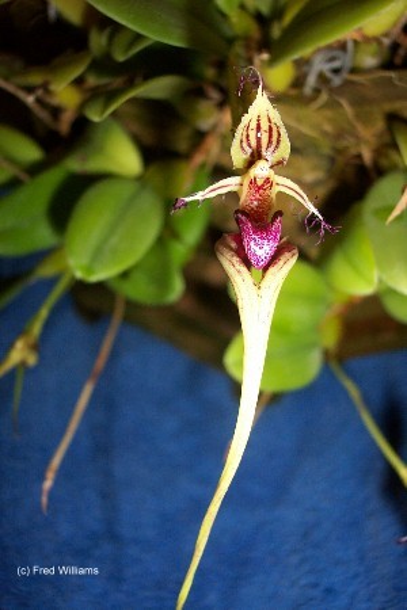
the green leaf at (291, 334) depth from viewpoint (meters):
0.312
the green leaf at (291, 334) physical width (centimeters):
2.3
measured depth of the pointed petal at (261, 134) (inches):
8.6
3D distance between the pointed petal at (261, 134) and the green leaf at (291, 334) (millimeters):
103
